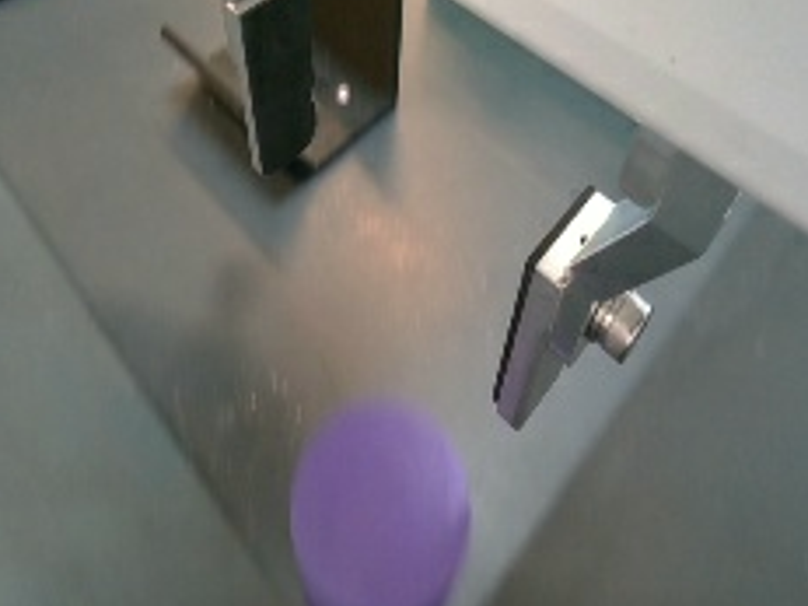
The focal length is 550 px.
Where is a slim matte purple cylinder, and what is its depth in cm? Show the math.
Pixel: (379, 502)
Edges: (299, 556), (463, 556)
Apparent size = 463 − 299 = 164 px
Physical size ≈ 4.3 cm
Distance = focal length × physical size ÷ apparent size = 550 × 4.3 ÷ 164 = 14.4 cm
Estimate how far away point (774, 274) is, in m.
0.272
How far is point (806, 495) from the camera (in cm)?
17.7
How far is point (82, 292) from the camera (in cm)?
31.0
